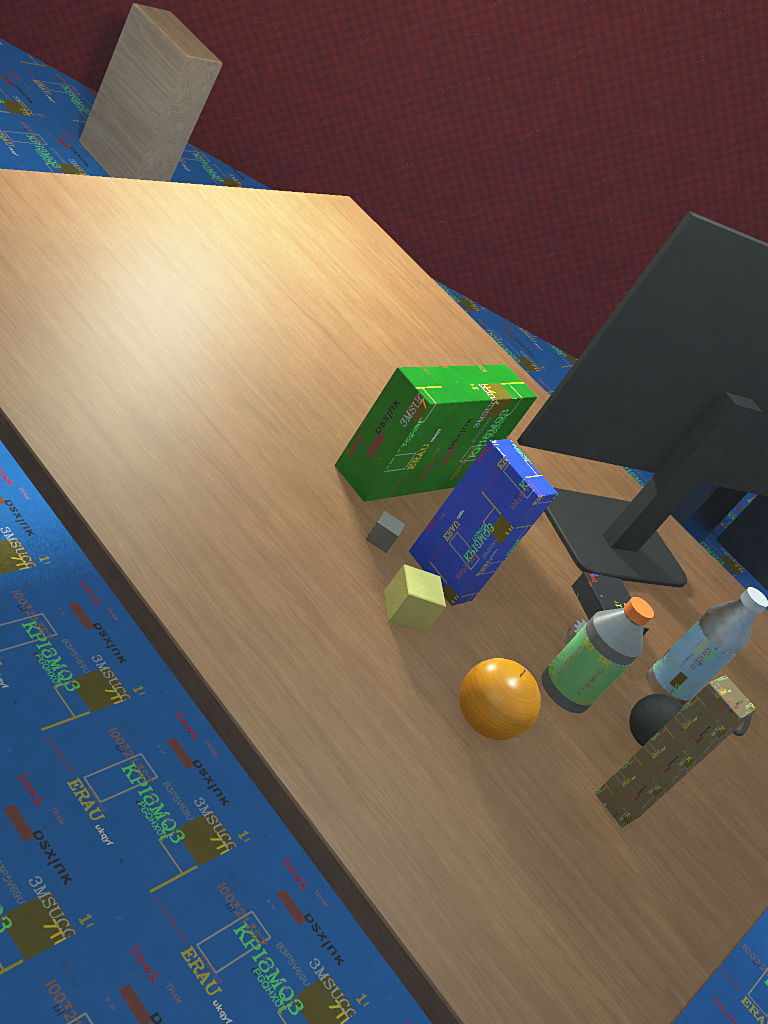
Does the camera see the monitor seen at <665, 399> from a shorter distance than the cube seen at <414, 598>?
No
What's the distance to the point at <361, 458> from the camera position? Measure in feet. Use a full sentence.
From the viewpoint of this photo, the point at <361, 458> is 4.5 feet away.
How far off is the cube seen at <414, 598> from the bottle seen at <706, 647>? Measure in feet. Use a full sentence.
The direct distance between the bottle seen at <706, 647> and the cube seen at <414, 598> works out to 1.2 feet.
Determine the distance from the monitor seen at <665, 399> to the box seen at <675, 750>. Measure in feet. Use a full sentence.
distance from the monitor seen at <665, 399> to the box seen at <675, 750> is roughly 1.6 feet
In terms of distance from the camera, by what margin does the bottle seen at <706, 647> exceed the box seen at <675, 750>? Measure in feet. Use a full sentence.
The bottle seen at <706, 647> sits deeper in the scene than the box seen at <675, 750>, by 0.7 feet.
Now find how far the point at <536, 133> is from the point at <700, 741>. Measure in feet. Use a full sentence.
The point at <536, 133> lies at a distance from the point at <700, 741> of about 9.9 feet.
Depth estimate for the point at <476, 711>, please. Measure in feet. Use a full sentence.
The distance between the lens and the point at <476, 711> is 3.8 feet.
